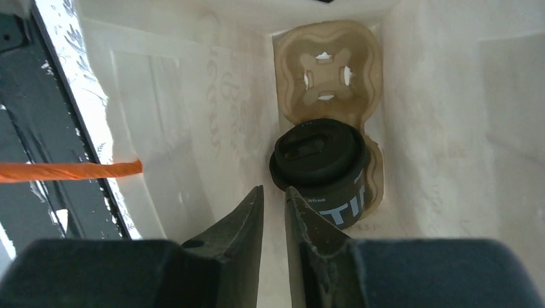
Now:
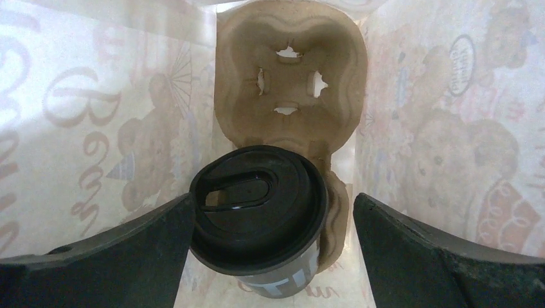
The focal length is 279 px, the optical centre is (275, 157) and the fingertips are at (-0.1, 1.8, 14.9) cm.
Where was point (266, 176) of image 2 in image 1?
[323, 137]
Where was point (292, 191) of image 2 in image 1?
[342, 145]
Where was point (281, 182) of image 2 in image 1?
[333, 138]
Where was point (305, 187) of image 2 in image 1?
[350, 141]
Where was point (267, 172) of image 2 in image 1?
[324, 134]
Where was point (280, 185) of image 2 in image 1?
[333, 140]
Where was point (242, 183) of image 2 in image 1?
[307, 143]
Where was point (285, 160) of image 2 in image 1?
[334, 125]
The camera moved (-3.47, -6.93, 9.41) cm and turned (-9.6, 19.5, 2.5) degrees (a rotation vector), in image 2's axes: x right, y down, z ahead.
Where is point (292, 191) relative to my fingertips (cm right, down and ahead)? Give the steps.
Match in image 1: (342, 145)
Lens distortion: small
Without the rotation = (342, 145) rotated by (9.6, -19.5, -2.5) degrees = (244, 97)
Disparity in y = 97 − 191 = -94 px
Pixels from centre = 97 − 157 = -60 px
Depth = (focal length × move down − pixels from centre × move ahead) ÷ disparity = (279 × (-6.93) − (-60) × 9.41) ÷ (-94) = (-1933.47 − (-564.6)) ÷ (-94) = -1368.87 ÷ (-94) = 14.6 cm
Right of the camera = (x − centre x) × depth ÷ focal length = (292 − 275) × 14.6 ÷ 279 = 0.9 cm
Down from the camera = (y − centre y) × depth ÷ focal length = (191 − 157) × 14.6 ÷ 279 = 1.8 cm
From the fingertips = (right, down, depth) − fingertips = (0.9, 1.8, 14.6) − (-0.1, 1.8, 14.9) = (1.0, 0.0, -0.3) cm
Is that point where the fingertips would close? yes
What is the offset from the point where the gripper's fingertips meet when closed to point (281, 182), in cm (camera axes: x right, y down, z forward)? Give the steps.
Match in image 1: (333, 138)
Lens distortion: small
Without the rotation = (333, 138) rotated by (9.6, -19.5, -2.5) degrees = (235, 90)
Disparity in y = 90 − 182 = -92 px
Pixels from centre = 90 − 157 = -67 px
Depth = (focal length × move down − pixels from centre × move ahead) ÷ disparity = (279 × (-6.93) − (-67) × 9.41) ÷ (-92) = (-1933.47 − (-630.47)) ÷ (-92) = -1303 ÷ (-92) = 14.2 cm
Right of the camera = (x − centre x) × depth ÷ focal length = (281 − 275) × 14.2 ÷ 279 = 0.3 cm
Down from the camera = (y − centre y) × depth ÷ focal length = (182 − 157) × 14.2 ÷ 279 = 1.3 cm
From the fingertips = (right, down, depth) − fingertips = (0.3, 1.3, 14.2) − (-0.1, 1.8, 14.9) = (0.4, -0.5, -0.7) cm
Is that point where the fingertips would close? yes
